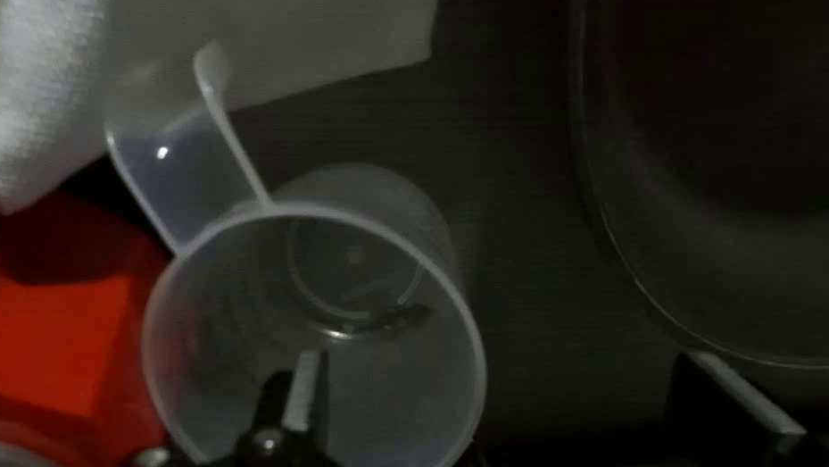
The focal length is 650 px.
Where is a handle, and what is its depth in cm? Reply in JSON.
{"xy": [177, 152], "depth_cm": 16.5}
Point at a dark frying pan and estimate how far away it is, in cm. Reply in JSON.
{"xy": [759, 87], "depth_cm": 23.6}
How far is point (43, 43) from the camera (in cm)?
12.6
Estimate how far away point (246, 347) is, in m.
0.203
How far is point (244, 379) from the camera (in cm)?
19.7
